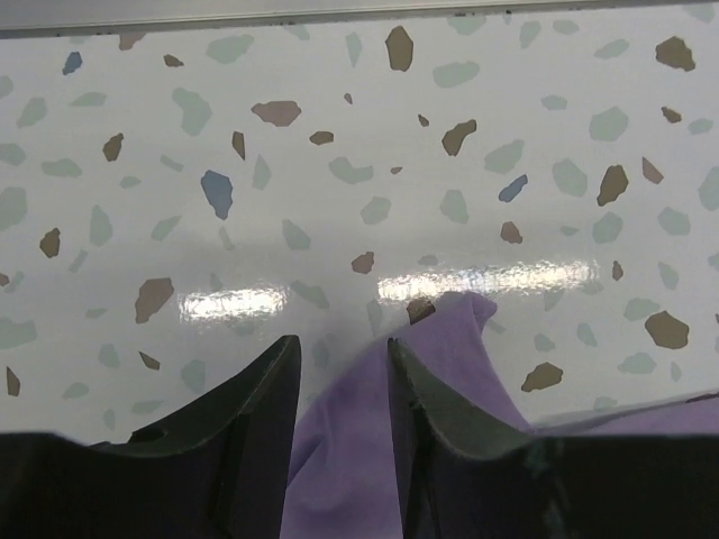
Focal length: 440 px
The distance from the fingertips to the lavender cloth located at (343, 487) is 7.8 cm.
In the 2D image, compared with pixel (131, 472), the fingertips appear higher.
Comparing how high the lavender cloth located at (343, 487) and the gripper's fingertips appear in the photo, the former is lower.
